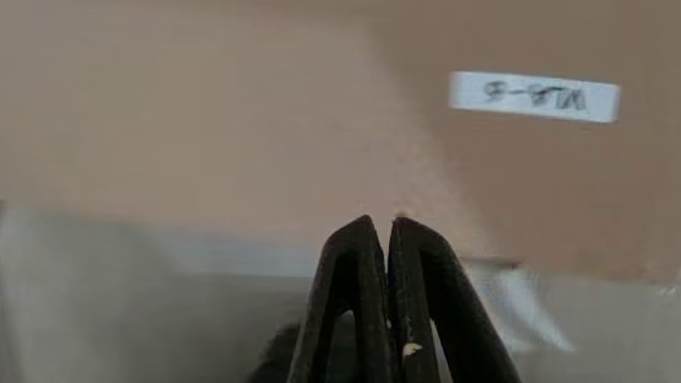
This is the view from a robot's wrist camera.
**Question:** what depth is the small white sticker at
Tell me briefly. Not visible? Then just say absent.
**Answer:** Roughly 0.216 m.

